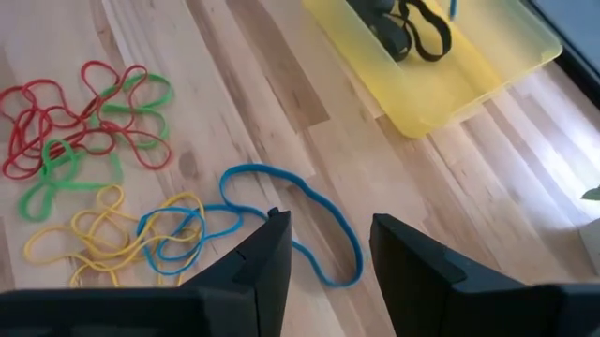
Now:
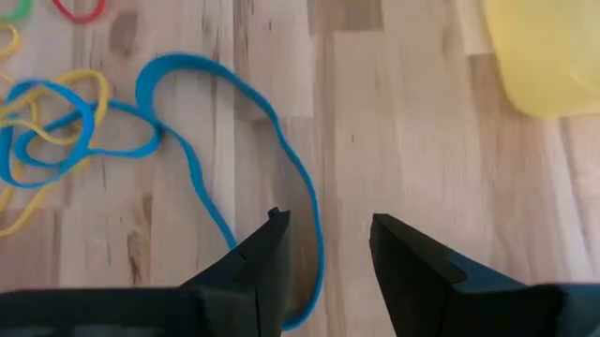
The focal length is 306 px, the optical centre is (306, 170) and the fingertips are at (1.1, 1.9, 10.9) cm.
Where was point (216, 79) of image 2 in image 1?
[255, 172]
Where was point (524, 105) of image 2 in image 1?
[409, 134]
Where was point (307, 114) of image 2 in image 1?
[312, 173]
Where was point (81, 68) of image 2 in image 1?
[172, 194]
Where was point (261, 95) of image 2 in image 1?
[287, 172]
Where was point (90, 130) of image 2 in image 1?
[202, 224]
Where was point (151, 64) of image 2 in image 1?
[221, 177]
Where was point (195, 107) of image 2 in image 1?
[250, 191]
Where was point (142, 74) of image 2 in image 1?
[221, 182]
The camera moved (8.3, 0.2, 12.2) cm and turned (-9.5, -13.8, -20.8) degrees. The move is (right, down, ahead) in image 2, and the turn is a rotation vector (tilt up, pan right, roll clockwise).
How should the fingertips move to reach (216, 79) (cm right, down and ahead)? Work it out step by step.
In image 1: (255, 172)
Lens distortion: small
Without the rotation = (255, 172) rotated by (9.5, 13.8, 20.8) degrees = (339, 117)
Shift in x = 339 − 216 = 123 px
Pixels from centre = 339 − 306 = 33 px
Depth = (focal length × move right − pixels from centre × move ahead) / shift = (306 × 8.3 − 33 × 12.2) / 123 = (2539.8 − 402.6) / 123 = 2137.2 / 123 = 17.4 cm
Right of the camera = (x − centre x) × depth / focal length = (216 − 306) × 17.4 / 306 = -5.1 cm
Down from the camera = (y − centre y) × depth / focal length = (79 − 170) × 17.4 / 306 = -5.2 cm
Offset = (right, down, depth) − fingertips = (-5.1, -5.2, 17.4) − (1.1, 1.9, 10.9) = (-6.2, -7.1, 6.5) cm
Would closing now pinch that exact spot? no
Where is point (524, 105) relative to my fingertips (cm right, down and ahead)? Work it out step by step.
In image 1: (409, 134)
Lens distortion: small, but the parallax is too slight for a reliable depth
Depth by eye ≈ 15.6 cm
Right of the camera ≈ 11.3 cm
Down from the camera ≈ -3.4 cm
Offset = (right, down, depth) − fingertips = (11.3, -3.4, 15.6) − (1.1, 1.9, 10.9) = (10.2, -5.3, 4.7) cm
Would closing now pinch that exact spot? no
